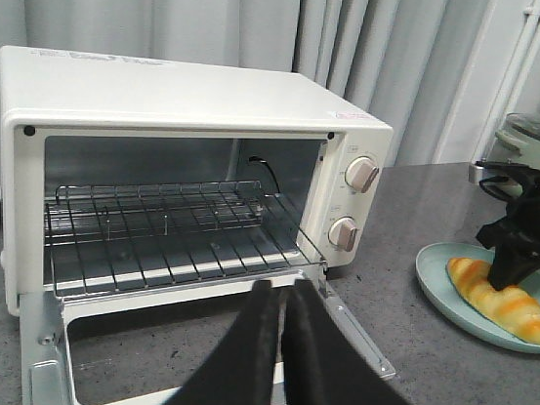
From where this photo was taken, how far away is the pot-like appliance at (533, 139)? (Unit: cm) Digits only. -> 87.2
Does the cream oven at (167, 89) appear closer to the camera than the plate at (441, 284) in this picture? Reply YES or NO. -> YES.
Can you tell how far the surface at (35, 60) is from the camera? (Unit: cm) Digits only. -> 45.7
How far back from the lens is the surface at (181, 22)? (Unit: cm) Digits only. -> 64.5
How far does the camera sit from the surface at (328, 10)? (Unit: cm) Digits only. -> 74.9
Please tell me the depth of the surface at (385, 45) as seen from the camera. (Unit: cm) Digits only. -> 83.8
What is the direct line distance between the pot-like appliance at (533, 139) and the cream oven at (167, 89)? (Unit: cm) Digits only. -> 71.7
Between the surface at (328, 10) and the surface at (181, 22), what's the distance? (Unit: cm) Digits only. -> 24.6
